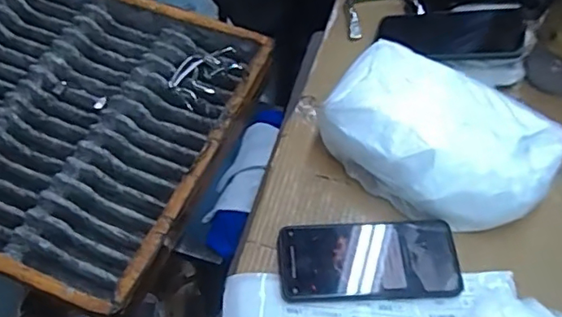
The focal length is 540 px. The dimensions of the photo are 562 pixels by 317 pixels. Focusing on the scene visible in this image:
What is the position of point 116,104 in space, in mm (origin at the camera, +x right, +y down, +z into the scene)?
(-273, -88, 884)

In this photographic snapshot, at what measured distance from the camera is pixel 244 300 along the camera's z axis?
48.9 centimetres

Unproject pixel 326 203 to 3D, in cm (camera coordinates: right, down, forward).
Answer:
(4.6, 4.8, 56.0)

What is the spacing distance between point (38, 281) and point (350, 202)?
0.433 m

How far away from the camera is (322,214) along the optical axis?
55.4cm

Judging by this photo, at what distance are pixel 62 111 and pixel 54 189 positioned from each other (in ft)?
0.578

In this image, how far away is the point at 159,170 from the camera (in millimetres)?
844

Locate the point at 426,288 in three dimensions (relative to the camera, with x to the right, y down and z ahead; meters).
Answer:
(0.133, 0.121, 0.495)

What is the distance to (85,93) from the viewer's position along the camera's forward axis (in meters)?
0.921

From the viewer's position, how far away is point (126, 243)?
765 mm

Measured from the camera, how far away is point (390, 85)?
1.757 ft

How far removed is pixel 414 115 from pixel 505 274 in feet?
0.559

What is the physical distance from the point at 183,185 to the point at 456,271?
41.1cm

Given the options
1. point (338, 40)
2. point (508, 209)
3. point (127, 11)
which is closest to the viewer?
point (508, 209)

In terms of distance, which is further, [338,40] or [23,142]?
[23,142]

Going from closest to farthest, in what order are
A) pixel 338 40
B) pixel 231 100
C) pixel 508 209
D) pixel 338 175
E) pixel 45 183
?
pixel 508 209
pixel 338 175
pixel 338 40
pixel 45 183
pixel 231 100

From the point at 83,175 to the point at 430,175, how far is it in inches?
20.68

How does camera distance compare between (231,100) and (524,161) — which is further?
(231,100)

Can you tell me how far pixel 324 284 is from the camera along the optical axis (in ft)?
1.620

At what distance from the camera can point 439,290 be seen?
49.4 cm

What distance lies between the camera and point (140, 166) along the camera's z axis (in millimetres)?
844

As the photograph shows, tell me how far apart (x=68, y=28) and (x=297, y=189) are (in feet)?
2.101

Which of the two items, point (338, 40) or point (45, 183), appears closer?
point (338, 40)
